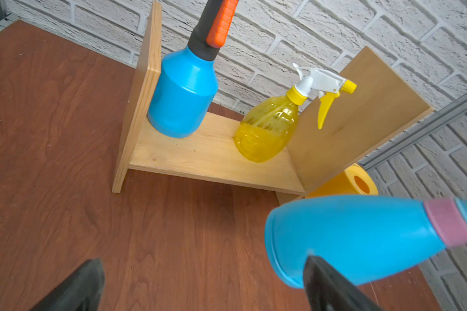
Depth-wise, along the approach, the yellow bottle near x=268, y=124 lies in front of the fingers by 27.5 centimeters.
For the fingers to line up with the blue pump sprayer near x=373, y=235, the hand should shift 12.9 centimeters to the right.
Relative to the end effector, the yellow bottle near x=268, y=124 falls on the right.
The fingertips would draw even with the blue pump sprayer near x=373, y=235 after a forward move of 5.5 centimeters.
